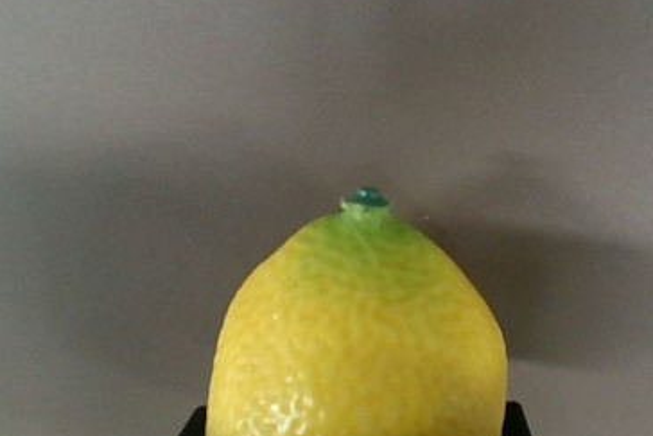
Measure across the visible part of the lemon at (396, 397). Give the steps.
Actual size: about 5.6 cm
Opposite edges: (208, 397), (504, 397)
Size in the image = 504 - 208 = 296 px
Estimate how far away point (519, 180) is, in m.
0.159
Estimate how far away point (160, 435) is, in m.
0.233
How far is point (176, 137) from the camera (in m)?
0.175
